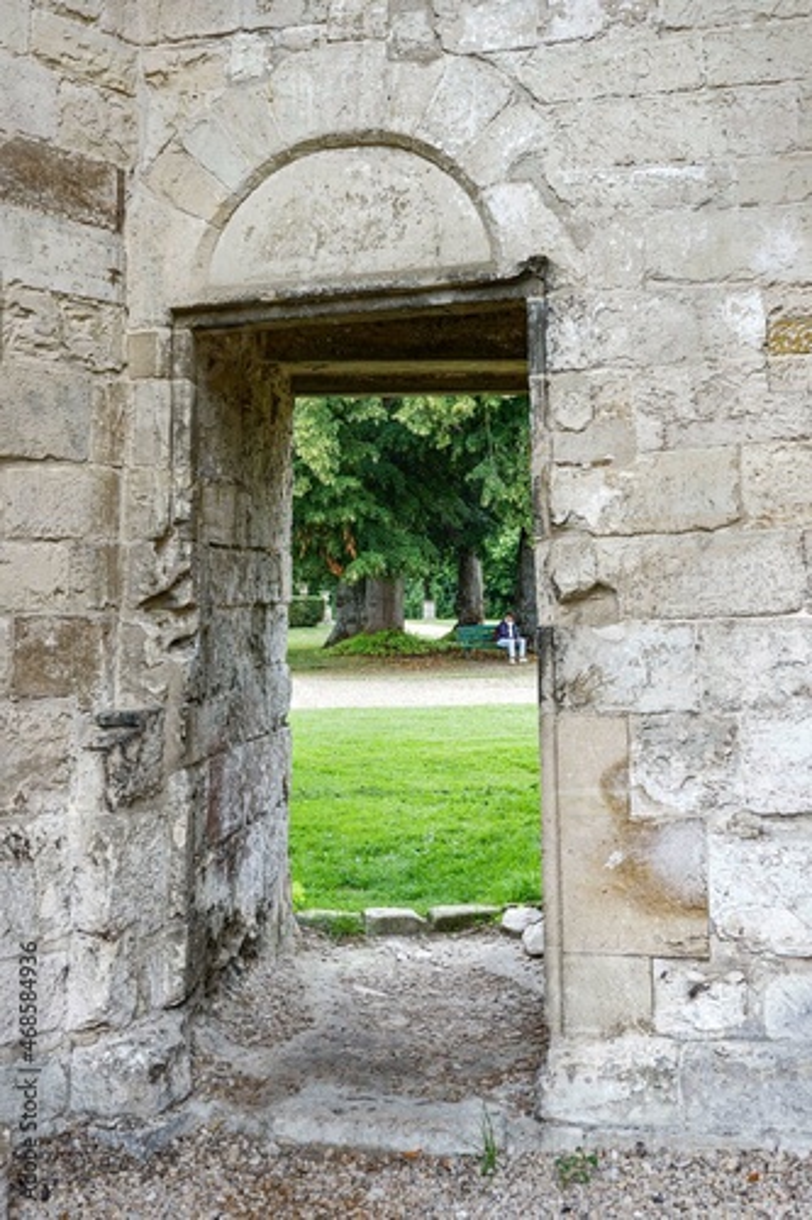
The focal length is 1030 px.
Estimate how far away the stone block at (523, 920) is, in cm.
516.8
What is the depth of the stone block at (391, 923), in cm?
523.0
